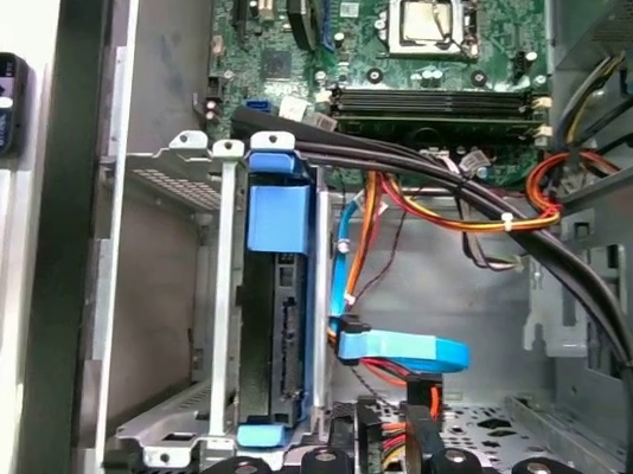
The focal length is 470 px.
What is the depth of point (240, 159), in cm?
18.9
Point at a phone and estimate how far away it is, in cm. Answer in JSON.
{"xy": [0, 72], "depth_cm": 34.4}
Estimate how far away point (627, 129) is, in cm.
33.8
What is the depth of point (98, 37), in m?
0.175
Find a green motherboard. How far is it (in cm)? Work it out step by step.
Location: (423, 55)
Opposite edges: (210, 67), (547, 67)
Size in the image = 547 - 210 = 337 px
Real size ≈ 24.2 cm
Depth = focal length × real size / size in the image = 470 × 24.2 / 337 = 33.8 cm
